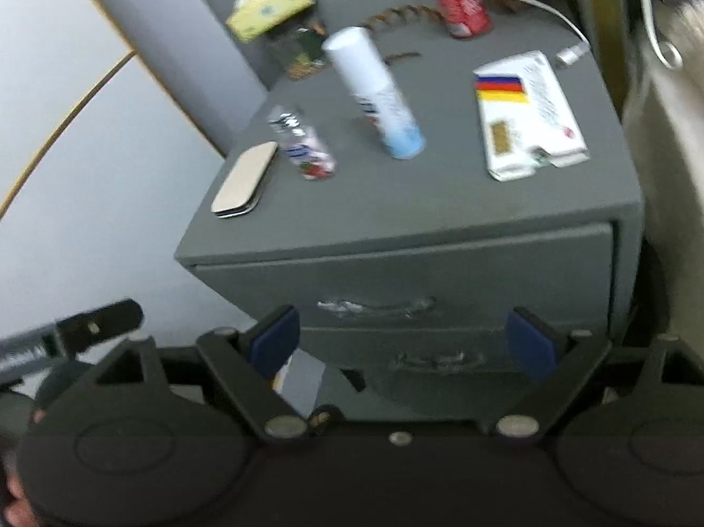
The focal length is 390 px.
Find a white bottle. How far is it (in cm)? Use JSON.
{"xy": [354, 54], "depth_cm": 27.9}
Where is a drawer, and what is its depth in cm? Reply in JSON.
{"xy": [554, 273], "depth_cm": 31.8}
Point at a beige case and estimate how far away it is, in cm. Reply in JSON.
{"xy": [235, 198], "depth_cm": 41.3}
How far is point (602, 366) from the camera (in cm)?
7.2
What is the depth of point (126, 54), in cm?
46.2
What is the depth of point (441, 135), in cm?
36.1
